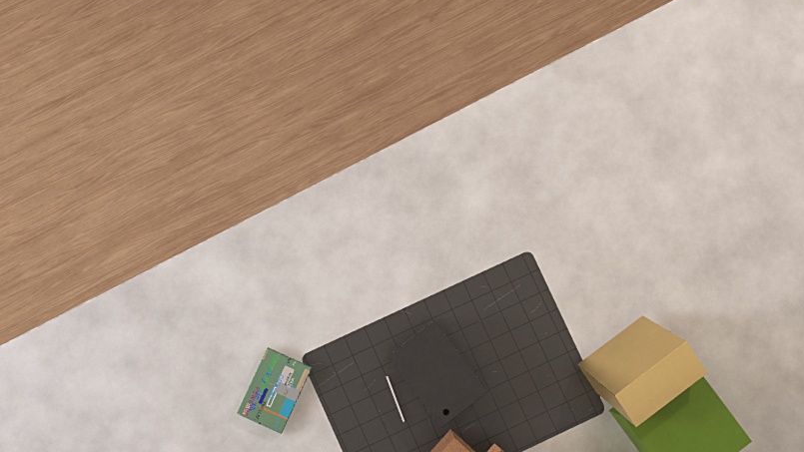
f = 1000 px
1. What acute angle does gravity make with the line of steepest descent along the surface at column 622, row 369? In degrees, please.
17
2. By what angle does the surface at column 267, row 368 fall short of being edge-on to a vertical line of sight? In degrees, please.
90
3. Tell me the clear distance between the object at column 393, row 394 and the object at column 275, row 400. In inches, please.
3.4
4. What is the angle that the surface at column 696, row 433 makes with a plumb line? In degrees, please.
90
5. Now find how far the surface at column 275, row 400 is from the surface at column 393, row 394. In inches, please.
5.3
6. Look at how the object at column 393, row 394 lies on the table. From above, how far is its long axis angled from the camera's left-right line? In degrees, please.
69
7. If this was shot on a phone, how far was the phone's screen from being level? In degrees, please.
5
